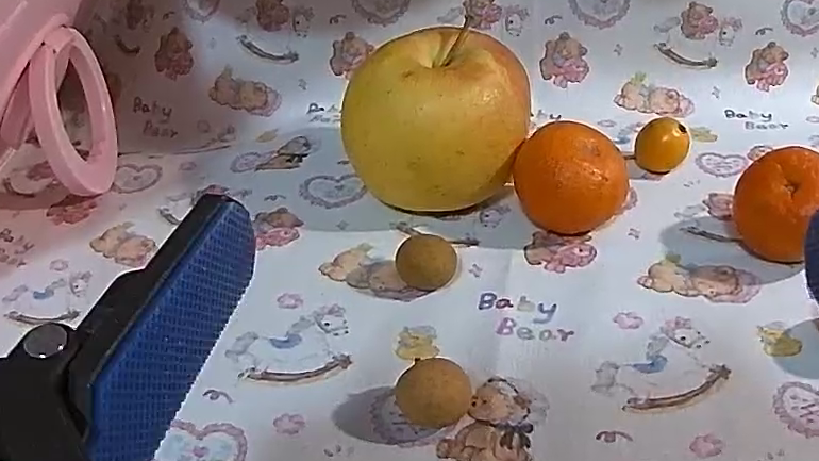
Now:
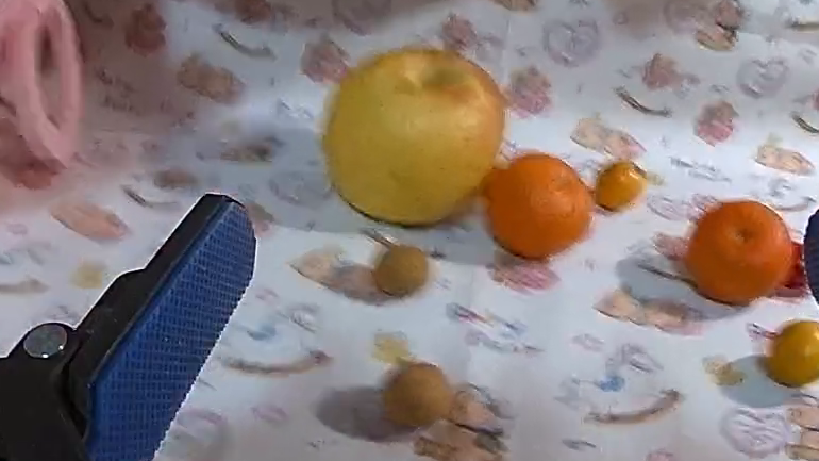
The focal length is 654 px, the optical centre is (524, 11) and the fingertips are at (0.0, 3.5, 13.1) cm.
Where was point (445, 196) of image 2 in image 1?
[466, 179]
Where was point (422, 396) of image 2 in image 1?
[434, 394]
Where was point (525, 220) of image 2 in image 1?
[551, 195]
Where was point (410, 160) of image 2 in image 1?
[421, 146]
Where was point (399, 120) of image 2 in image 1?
[408, 106]
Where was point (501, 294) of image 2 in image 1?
[536, 276]
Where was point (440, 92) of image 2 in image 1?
[449, 71]
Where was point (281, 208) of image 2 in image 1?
[312, 212]
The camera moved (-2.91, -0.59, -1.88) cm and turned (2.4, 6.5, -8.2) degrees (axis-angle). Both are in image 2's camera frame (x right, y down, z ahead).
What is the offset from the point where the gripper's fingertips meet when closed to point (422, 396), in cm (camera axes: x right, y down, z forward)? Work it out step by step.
Match in image 1: (434, 394)
Lens distortion: large, but it has little effect on this depth
Without the rotation = (434, 394) rotated by (-2.4, -6.5, 8.2) degrees = (294, 420)
Disparity in x = 294 − 422 = -128 px
Pixels from centre = 294 − 524 = -230 px
Depth = (focal length × move right − pixels from centre × move ahead) ÷ disparity = (654 × (-2.91) − (-230) × (-1.88)) ÷ (-128) = (-1903.14 − 432.4) ÷ (-128) = -2335.54 ÷ (-128) = 18.2 cm
Right of the camera ≈ -3.3 cm
Down from the camera ≈ 12.4 cm
Offset = (right, down, depth) − fingertips = (-3.3, 12.4, 18.2) − (0.0, 3.5, 13.1) = (-3.3, 8.9, 5.1) cm
Between the fingers? no
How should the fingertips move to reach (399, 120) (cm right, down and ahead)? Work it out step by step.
Match in image 1: (408, 106)
Lens distortion: small
Without the rotation = (408, 106) rotated by (-2.4, -6.5, 8.2) degrees = (314, 114)
Disparity in x = 314 − 399 = -85 px
Pixels from centre = 314 − 524 = -210 px
Depth = (focal length × move right − pixels from centre × move ahead) ÷ disparity = (654 × (-2.91) − (-210) × (-1.88)) ÷ (-85) = (-1903.14 − 394.8) ÷ (-85) = -2297.94 ÷ (-85) = 27.0 cm
Right of the camera = (x − centre x) × depth ÷ focal length = (399 − 524) × 27.0 ÷ 654 = -5.2 cm
Down from the camera = (y − centre y) × depth ÷ focal length = (120 − 11) × 27.0 ÷ 654 = 4.5 cm
Offset = (right, down, depth) − fingertips = (-5.2, 4.5, 27.0) − (0.0, 3.5, 13.1) = (-5.2, 1.0, 13.9) cm
Between the fingers? no
